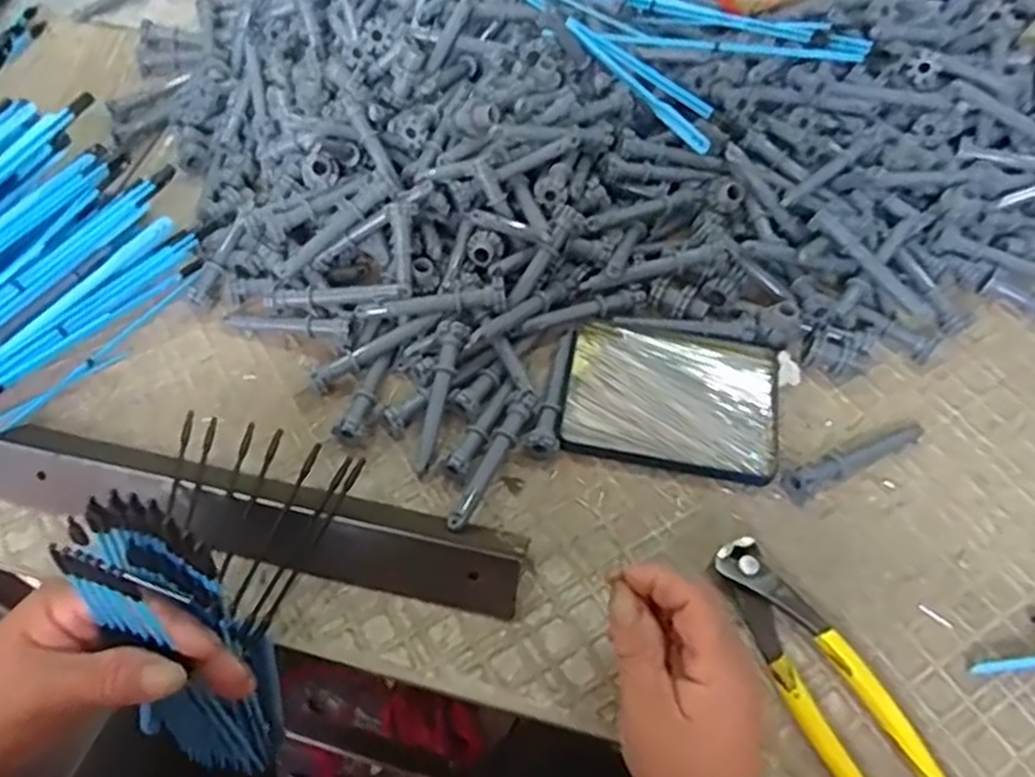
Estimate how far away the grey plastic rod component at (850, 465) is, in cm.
46.0
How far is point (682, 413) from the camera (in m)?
0.483
